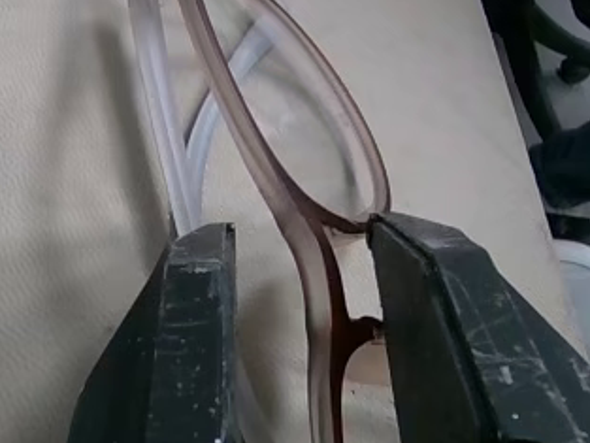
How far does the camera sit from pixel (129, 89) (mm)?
about 132 millimeters

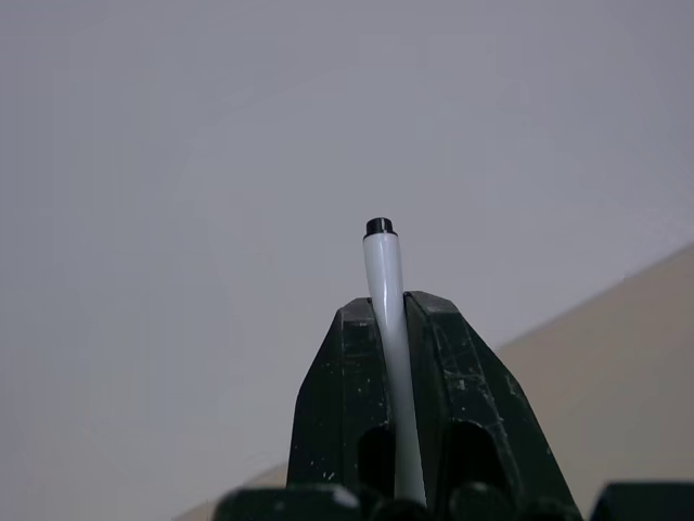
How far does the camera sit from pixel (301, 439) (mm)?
about 60 millimeters

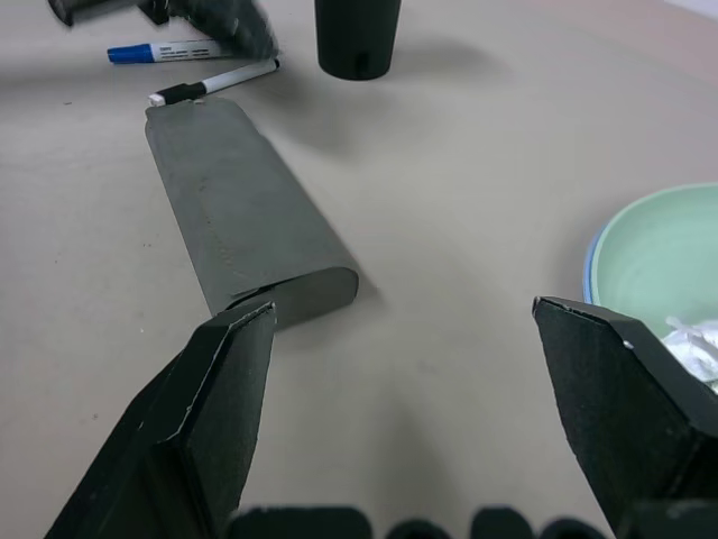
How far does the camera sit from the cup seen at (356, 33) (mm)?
about 311 millimeters

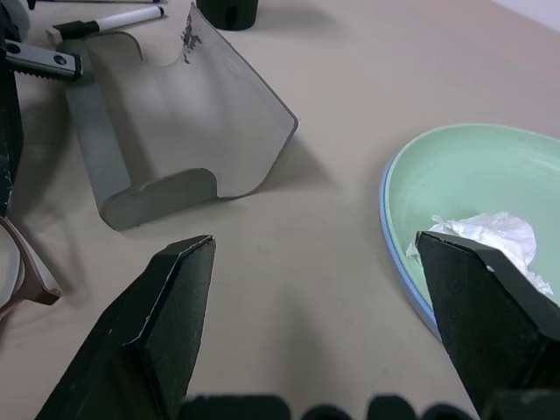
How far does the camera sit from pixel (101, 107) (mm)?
about 195 millimeters

